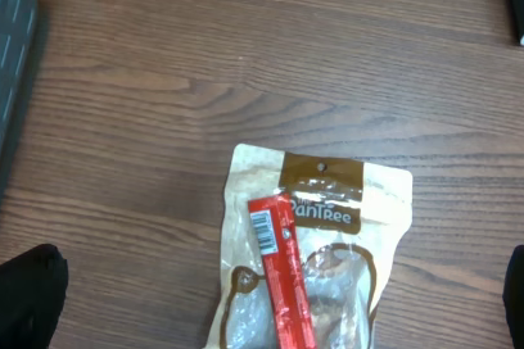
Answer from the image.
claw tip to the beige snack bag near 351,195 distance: 26.0 cm
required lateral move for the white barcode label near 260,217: left
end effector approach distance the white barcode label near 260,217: 19.0 cm
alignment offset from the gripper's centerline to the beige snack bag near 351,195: 5.9 cm to the right, 13.5 cm down
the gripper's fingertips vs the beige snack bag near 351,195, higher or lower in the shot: lower
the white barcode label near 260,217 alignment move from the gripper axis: 1.5 cm to the left, 13.9 cm down
